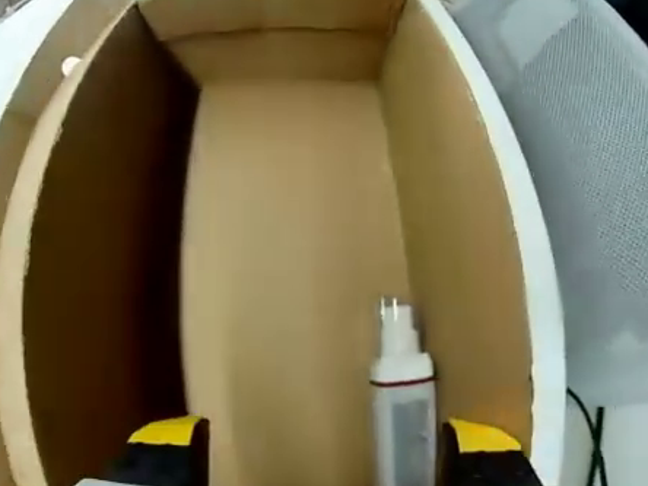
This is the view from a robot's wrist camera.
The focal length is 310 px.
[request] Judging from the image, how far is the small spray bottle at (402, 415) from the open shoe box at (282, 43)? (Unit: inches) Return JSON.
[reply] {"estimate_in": 8.6}
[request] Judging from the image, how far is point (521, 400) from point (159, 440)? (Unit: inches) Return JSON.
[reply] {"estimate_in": 4.6}
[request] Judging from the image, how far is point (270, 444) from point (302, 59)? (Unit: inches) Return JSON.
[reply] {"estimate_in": 9.2}
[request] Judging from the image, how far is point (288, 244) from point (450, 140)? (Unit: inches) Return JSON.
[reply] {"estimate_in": 3.8}
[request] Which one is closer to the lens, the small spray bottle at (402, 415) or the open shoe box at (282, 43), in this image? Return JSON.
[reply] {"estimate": "small spray bottle"}
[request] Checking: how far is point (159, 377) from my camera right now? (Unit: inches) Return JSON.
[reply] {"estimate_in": 5.3}
